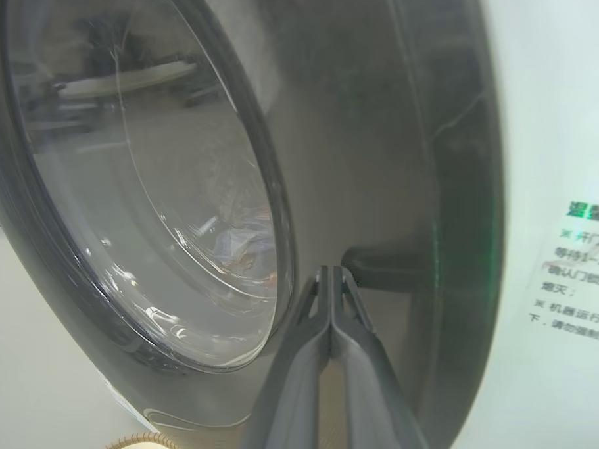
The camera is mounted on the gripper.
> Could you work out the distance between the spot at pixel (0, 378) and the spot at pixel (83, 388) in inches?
about 7.8 inches
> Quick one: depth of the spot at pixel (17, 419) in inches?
about 23.2 inches
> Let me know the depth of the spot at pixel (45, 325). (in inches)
about 32.8 inches
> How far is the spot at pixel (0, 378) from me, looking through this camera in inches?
about 26.8 inches
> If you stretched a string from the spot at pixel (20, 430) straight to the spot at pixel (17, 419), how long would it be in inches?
about 1.2 inches
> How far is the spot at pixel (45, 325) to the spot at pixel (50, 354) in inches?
about 5.1 inches
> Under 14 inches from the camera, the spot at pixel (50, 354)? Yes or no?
no
